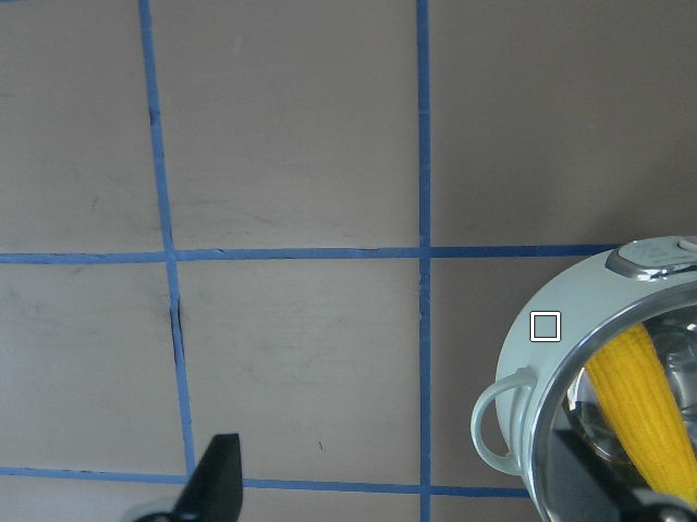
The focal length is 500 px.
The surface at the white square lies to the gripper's right.
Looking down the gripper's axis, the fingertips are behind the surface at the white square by 201 mm.
